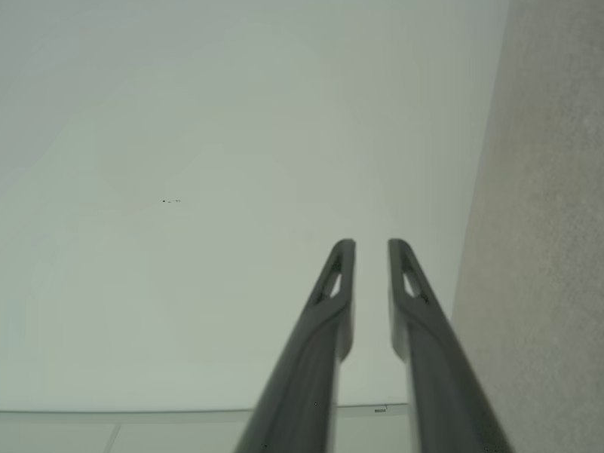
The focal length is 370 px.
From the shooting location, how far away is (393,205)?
668mm

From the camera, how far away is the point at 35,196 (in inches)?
27.26

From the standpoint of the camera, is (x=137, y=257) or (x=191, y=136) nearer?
(x=191, y=136)

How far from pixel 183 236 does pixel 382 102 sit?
1.394 feet

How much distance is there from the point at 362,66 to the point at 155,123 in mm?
334

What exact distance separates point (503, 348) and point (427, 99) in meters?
0.413

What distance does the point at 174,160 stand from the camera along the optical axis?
25.69 inches

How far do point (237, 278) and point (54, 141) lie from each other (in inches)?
14.89

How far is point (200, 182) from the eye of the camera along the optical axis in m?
0.674

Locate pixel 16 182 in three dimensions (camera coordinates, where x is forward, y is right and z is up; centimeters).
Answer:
(68.0, -46.6, 7.4)

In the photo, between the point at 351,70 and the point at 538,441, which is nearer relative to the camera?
the point at 538,441

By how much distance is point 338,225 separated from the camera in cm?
70.6

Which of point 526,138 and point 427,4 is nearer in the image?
point 526,138

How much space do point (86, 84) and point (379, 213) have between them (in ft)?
1.644

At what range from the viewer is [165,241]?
722 mm

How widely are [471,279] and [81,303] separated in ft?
2.511

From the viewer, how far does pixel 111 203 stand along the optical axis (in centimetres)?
68.8

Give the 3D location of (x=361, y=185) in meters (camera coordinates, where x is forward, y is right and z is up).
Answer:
(0.653, 0.106, 0.075)

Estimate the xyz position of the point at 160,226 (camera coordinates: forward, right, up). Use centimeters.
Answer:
(70.7, -24.7, 0.0)

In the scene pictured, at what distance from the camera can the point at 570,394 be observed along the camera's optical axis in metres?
0.186

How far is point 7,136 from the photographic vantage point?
641 mm

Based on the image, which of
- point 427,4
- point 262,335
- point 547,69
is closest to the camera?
point 547,69

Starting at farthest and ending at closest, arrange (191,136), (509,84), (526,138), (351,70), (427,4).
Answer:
1. (191,136)
2. (351,70)
3. (427,4)
4. (509,84)
5. (526,138)
